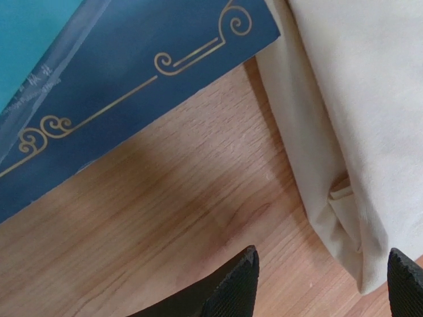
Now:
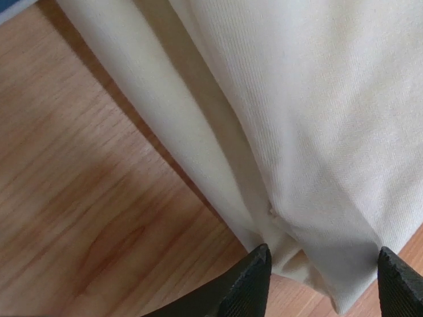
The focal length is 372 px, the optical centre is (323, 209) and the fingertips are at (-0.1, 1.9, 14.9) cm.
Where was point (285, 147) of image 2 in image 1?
[369, 157]
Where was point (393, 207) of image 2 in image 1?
out of view
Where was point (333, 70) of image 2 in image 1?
[416, 104]
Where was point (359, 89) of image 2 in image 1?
out of view
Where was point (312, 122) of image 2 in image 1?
[390, 143]
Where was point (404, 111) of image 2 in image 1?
out of view
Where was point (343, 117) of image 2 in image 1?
[418, 144]
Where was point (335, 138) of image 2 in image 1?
[412, 160]
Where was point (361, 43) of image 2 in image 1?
out of view
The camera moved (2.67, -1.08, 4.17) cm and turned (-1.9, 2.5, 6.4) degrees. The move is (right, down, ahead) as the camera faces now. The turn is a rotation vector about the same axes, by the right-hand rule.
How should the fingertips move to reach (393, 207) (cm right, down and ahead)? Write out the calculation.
Same point in image 1: out of view, so can't triangulate
Depth by eye ≈ 16.3 cm
Right of the camera = (x − centre x) × depth / focal length = (393 − 323) × 16.3 / 372 = 3.1 cm
Down from the camera = (y − centre y) × depth / focal length = (207 − 209) × 16.3 / 372 = -0.1 cm
From the fingertips = (right, down, depth) − fingertips = (3.1, -0.1, 16.3) − (-0.1, 1.9, 14.9) = (3.2, -2.0, 1.4) cm
Between the fingers? no
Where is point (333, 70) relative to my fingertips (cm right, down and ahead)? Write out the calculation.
Same point in image 1: (416, 104)
Lens distortion: small
With the camera's turn undone = (416, 104) rotated by (1.9, -2.5, -6.4) degrees = (387, 83)
Shift in x = 387 − 333 = 54 px
Pixels from centre = 387 − 323 = 64 px
Depth = (focal length × move right − pixels from centre × move ahead) / shift = (372 × 2.67 − 64 × 4.17) / 54 = (993.24 − 266.88) / 54 = 726.36 / 54 = 13.5 cm
Right of the camera = (x − centre x) × depth / focal length = (333 − 323) × 13.5 / 372 = 0.4 cm
Down from the camera = (y − centre y) × depth / focal length = (70 − 209) × 13.5 / 372 = -5.0 cm
From the fingertips = (right, down, depth) − fingertips = (0.4, -5.0, 13.5) − (-0.1, 1.9, 14.9) = (0.5, -6.9, -1.4) cm
Between the fingers? no
